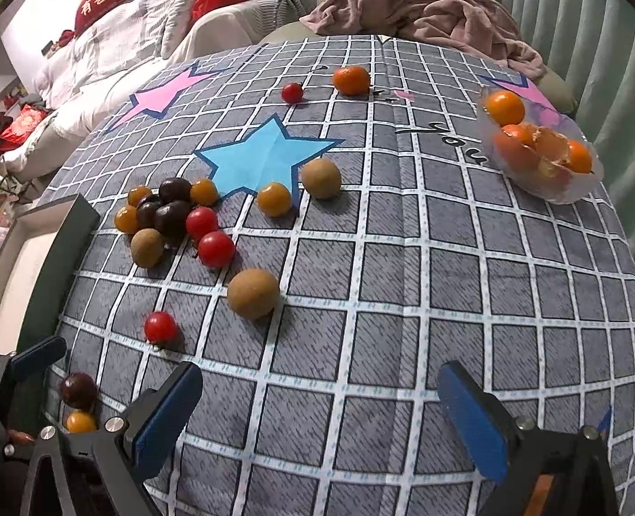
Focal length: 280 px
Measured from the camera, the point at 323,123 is 232 mm away.
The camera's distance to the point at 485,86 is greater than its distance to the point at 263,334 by 143 mm.
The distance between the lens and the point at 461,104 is 246 mm.
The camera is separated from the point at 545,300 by 130 mm.
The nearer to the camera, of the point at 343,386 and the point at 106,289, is the point at 343,386.
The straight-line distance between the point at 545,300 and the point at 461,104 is 228 mm.
